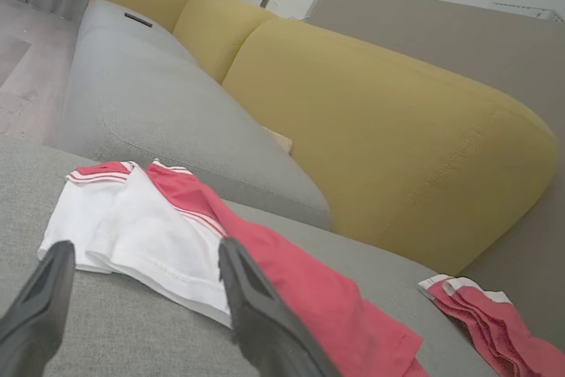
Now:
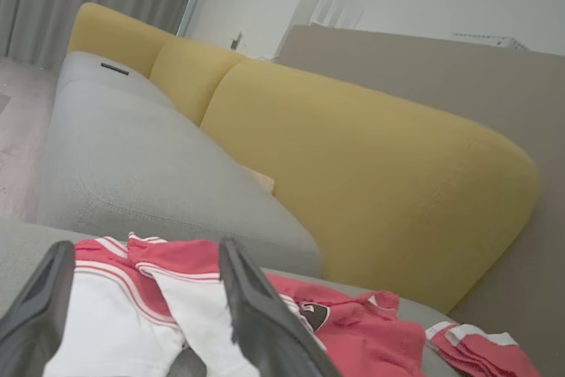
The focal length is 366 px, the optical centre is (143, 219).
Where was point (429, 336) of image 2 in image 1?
[426, 286]
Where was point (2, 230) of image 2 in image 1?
[31, 148]
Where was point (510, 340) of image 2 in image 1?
[504, 299]
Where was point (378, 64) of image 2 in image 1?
[411, 30]
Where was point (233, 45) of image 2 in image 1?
[263, 2]
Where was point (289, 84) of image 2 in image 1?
[317, 44]
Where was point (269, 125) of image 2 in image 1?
[292, 85]
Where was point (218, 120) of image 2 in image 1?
[240, 79]
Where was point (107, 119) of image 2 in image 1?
[130, 65]
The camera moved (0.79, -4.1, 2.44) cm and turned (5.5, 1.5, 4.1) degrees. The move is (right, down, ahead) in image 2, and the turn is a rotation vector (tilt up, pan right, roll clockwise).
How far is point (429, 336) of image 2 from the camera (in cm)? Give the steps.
Same point in image 1: (426, 286)
Lens distortion: too large to triangulate
Estimated depth ≈ 45.0 cm
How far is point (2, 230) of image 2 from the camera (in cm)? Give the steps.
Same point in image 1: (31, 148)
Lens distortion: small
With the camera's turn undone = (31, 148) rotated by (-5.5, -1.5, -4.1) degrees = (18, 192)
Parallax in y = 192 − 230 = -38 px
Pixels from centre = 192 − 219 = -27 px
Depth = (focal length × move down − pixels from centre × move ahead) / parallax = (366 × (-4.1) − (-27) × 2.44) / (-38) = (-1500.6 − (-65.88)) / (-38) = -1434.72 / (-38) = 37.8 cm
